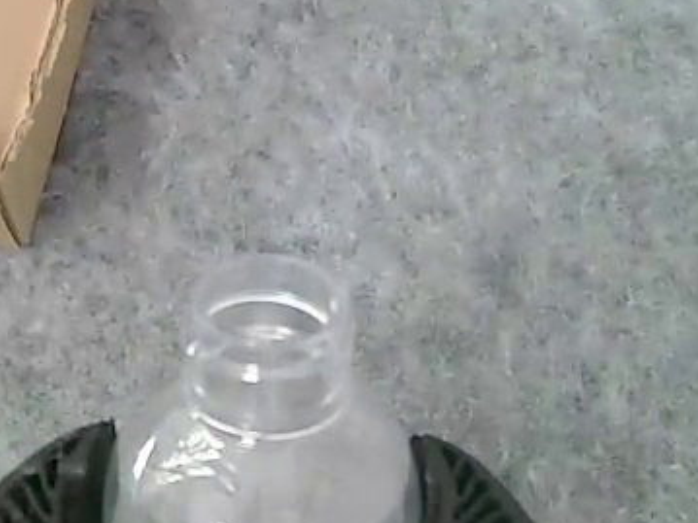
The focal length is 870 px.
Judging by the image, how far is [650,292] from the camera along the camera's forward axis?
0.250 meters

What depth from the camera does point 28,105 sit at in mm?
176

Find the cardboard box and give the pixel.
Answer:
[39,142]

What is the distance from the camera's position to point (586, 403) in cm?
23.5

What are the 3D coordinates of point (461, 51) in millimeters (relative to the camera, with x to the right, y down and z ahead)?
(32, -60, 263)

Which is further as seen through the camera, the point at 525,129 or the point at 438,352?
the point at 525,129

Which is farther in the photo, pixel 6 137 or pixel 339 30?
pixel 339 30

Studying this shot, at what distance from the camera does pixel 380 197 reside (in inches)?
9.56

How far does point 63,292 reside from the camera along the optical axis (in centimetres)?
21.7

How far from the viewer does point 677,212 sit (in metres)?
0.260

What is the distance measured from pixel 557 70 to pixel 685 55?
4.2cm

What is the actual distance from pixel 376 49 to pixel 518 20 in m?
0.045

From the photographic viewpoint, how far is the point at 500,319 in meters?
0.238

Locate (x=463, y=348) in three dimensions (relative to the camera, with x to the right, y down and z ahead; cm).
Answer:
(3.0, 2.3, 23.3)

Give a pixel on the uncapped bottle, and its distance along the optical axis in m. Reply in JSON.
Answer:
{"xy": [259, 512], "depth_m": 0.127}

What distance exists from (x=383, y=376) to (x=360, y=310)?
0.73 inches

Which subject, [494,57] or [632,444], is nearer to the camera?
[632,444]

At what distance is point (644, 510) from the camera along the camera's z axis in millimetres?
229

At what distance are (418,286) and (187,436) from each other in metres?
0.116
